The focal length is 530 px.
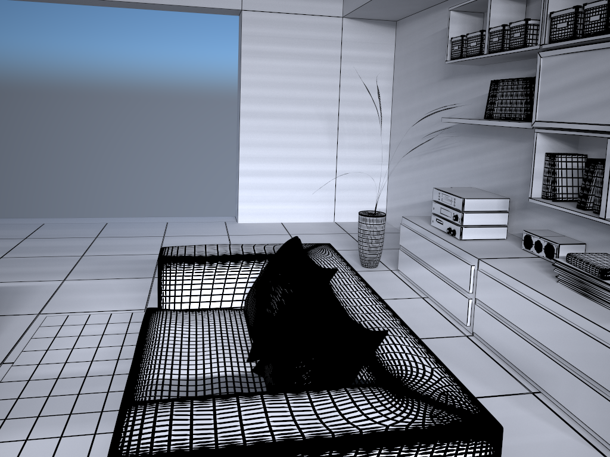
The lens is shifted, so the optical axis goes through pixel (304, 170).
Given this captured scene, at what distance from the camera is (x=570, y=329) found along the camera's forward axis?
2.19 meters

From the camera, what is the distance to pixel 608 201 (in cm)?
239

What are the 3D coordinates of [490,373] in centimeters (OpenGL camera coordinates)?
(91, -100, -256)

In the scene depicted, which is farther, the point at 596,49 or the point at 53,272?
the point at 53,272

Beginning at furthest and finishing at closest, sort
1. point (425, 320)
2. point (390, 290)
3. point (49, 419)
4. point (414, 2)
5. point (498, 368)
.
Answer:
point (414, 2) > point (390, 290) > point (425, 320) > point (498, 368) > point (49, 419)

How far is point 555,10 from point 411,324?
1935 millimetres

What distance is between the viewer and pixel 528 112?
304 centimetres

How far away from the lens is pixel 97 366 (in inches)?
98.2

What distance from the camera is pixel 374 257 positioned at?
4134 mm

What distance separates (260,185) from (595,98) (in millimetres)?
3707

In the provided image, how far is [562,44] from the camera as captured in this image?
268 centimetres

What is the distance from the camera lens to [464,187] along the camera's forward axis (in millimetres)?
4080

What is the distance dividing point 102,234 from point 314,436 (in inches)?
168

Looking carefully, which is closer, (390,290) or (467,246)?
(467,246)

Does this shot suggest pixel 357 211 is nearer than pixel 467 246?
No

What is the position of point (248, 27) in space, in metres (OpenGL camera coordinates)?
(-0.58, 1.47, -5.39)

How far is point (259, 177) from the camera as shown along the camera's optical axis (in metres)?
5.61

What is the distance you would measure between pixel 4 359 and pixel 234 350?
128 centimetres

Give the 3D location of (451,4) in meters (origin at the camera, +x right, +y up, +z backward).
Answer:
(1.24, 1.41, -4.47)

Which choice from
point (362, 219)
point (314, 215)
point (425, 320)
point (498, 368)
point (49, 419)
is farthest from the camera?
point (314, 215)

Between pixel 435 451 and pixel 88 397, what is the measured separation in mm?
1644

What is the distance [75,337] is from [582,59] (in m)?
2.94

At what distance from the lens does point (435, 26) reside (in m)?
4.77
